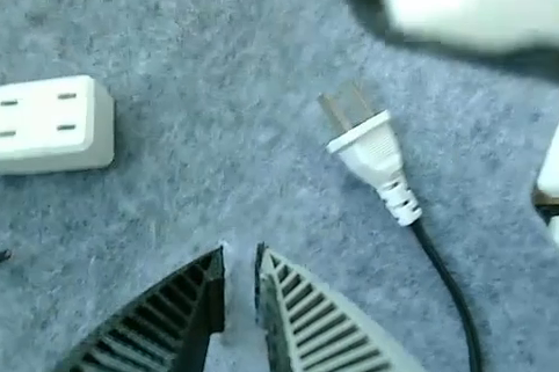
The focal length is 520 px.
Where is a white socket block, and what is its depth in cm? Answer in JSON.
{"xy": [38, 125], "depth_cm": 17.9}
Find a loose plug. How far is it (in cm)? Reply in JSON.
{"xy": [362, 138], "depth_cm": 17.4}
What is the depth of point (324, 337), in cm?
9.6
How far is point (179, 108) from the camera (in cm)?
19.5
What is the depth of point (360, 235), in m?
0.187
